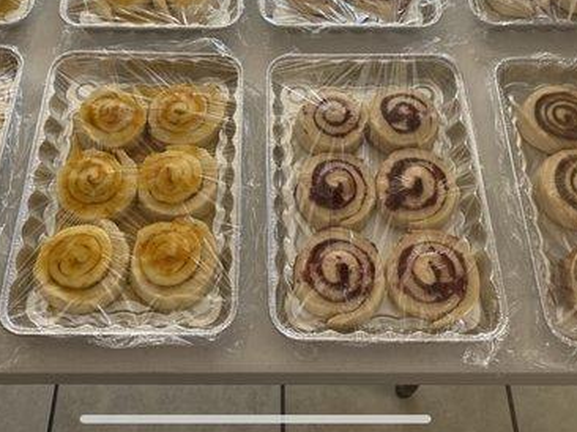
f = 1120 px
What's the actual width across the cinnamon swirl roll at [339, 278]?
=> Somewhere near 9.3 centimeters.
